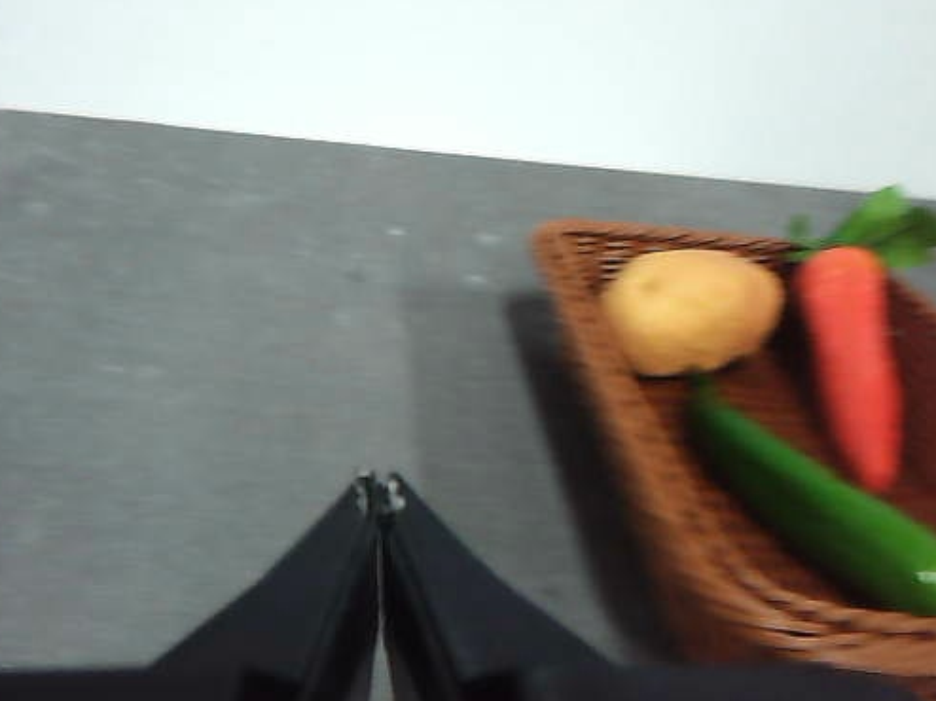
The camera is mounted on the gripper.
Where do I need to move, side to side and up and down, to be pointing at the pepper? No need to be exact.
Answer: right by 158 mm, down by 97 mm
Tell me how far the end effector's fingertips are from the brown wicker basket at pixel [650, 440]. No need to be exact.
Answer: 180 mm
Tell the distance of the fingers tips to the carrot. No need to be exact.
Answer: 338 mm
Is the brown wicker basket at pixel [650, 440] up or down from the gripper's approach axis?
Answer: down
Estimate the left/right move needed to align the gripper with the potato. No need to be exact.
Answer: right by 146 mm
